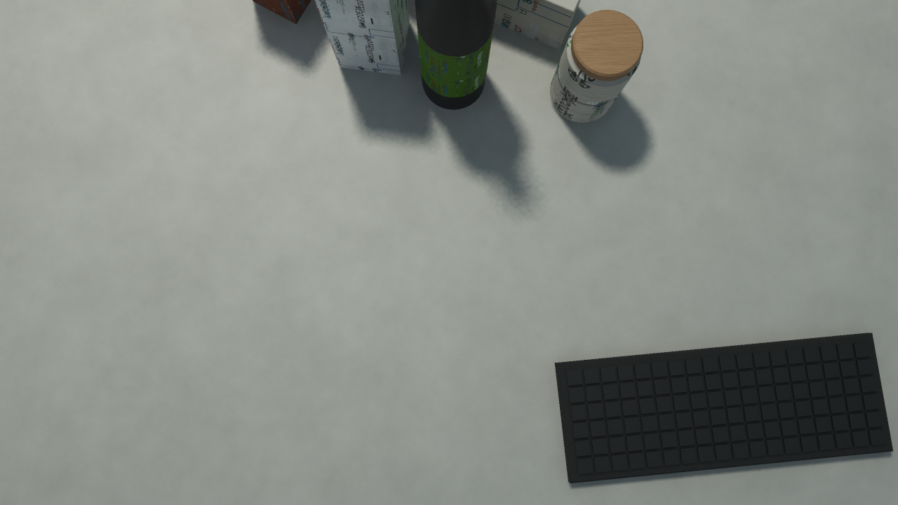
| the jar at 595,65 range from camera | 67.2 cm |
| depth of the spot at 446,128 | 80.6 cm |
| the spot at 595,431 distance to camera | 74.2 cm |
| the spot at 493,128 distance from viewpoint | 80.6 cm |
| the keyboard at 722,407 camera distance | 75.0 cm |
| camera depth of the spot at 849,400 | 74.9 cm |
